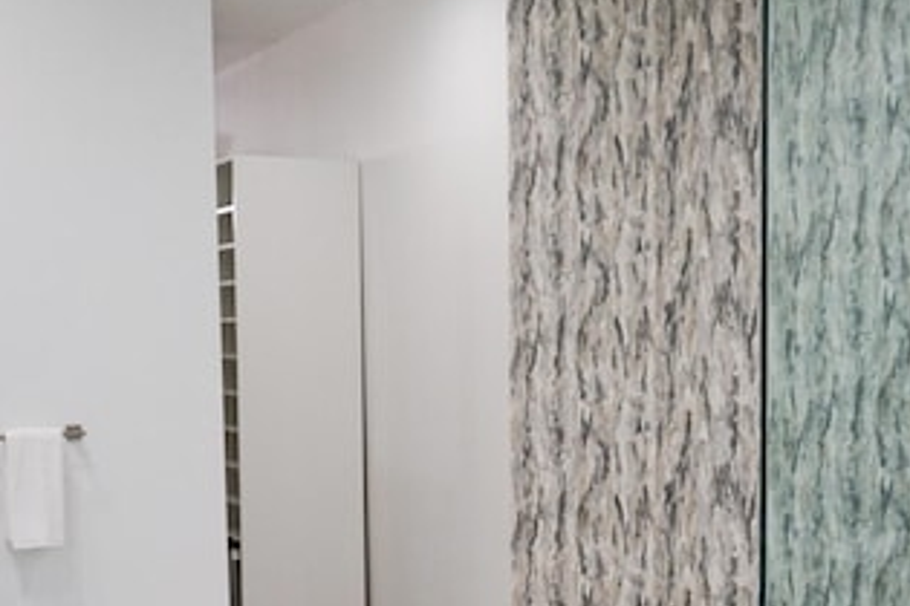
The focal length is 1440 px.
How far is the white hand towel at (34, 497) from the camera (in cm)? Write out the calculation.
Edges: (32, 427), (35, 550)
Physical span: about 31.6 cm
Apparent span = sqrt((35 - 32)^2 + (550 - 427)^2) = 123 px
Distance from the camera = focal length * physical span / apparent span = 1440 * 31.6 / 123 = 370.0 cm
